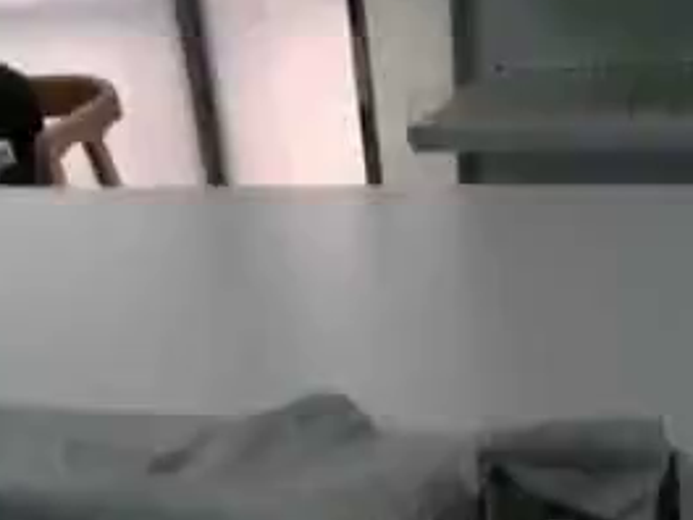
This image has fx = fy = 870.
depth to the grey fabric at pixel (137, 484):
0.297 m
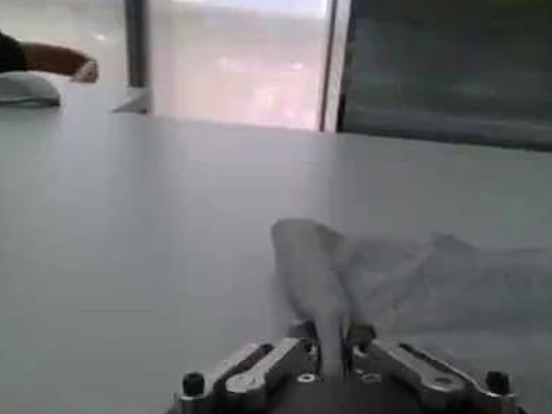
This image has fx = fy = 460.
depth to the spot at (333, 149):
0.551 m
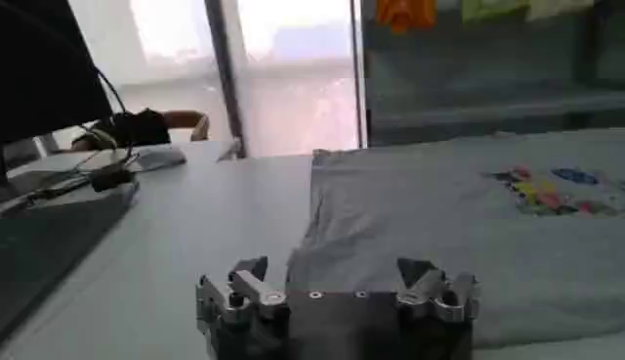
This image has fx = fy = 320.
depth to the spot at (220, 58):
1.693 m
